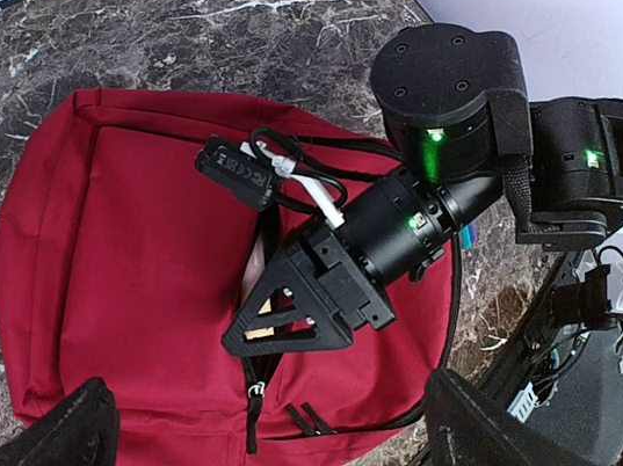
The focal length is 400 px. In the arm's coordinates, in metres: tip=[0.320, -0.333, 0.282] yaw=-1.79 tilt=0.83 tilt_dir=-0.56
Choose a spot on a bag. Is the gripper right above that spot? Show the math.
Bag: at (123, 248)
Spot straight below the gripper: (181, 353)
Offset right in the picture ≈ -0.045 m
Offset up in the picture ≈ 0.079 m
Picture right, in the arm's axes = (cos(yaw), sin(yaw)) = (cos(-1.79), sin(-1.79)) = (-0.217, -0.976)
Picture up, in the arm's axes = (-sin(yaw), cos(yaw)) = (0.976, -0.217)
Move = offset right × picture right + offset up × picture up = -0.045 × (-0.217, -0.976) + 0.079 × (0.976, -0.217) = (0.087, 0.027) m
Target = tip + move = (0.320, -0.333) + (0.087, 0.027) = (0.407, -0.306) m
Length of the move = √(0.087² + 0.027²) = 0.091 m
Lined up (within 0.02 m)? 0.091 ≥ 0.02, so no
